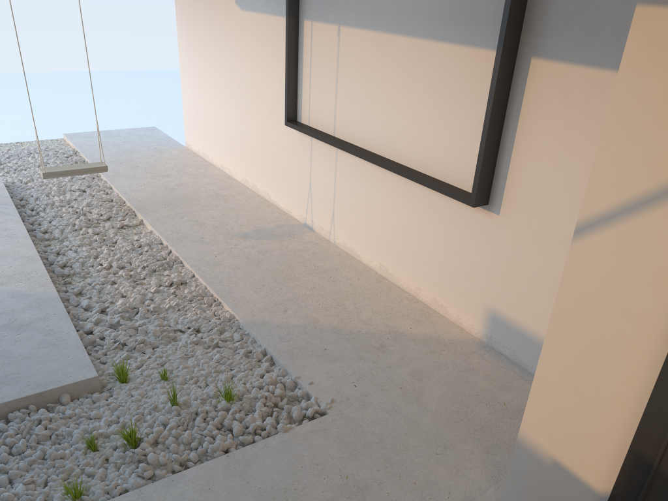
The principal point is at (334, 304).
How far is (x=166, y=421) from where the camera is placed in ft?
8.24

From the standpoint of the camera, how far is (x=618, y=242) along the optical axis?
1536 mm

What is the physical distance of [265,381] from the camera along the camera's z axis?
9.24ft

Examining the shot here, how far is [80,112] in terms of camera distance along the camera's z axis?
1078cm

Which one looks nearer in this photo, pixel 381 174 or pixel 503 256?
pixel 503 256

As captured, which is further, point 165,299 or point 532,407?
point 165,299

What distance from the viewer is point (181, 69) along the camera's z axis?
6027 mm

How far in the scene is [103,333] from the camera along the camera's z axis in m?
3.10

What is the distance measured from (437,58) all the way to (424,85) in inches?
6.4

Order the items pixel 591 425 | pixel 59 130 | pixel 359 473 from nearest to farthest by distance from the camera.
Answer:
pixel 591 425 < pixel 359 473 < pixel 59 130

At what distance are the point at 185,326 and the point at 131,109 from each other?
9416 millimetres

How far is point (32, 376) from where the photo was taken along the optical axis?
2.65 m

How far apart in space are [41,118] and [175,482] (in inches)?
395

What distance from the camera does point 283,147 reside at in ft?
15.1

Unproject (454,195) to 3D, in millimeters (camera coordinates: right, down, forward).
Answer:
(626, -570, 2996)

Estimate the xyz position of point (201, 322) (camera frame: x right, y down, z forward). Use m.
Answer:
(-0.76, 0.10, 3.29)

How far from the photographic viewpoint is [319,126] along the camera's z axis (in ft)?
13.3

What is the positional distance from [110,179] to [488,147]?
3839 mm

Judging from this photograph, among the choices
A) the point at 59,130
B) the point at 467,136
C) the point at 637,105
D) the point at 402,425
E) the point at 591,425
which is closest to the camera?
the point at 637,105

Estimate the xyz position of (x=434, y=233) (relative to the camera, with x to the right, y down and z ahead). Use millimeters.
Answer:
(583, -414, 3353)

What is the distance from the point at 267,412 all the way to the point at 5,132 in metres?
8.89

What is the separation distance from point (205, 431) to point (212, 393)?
28 cm

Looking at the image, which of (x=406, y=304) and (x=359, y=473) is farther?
(x=406, y=304)
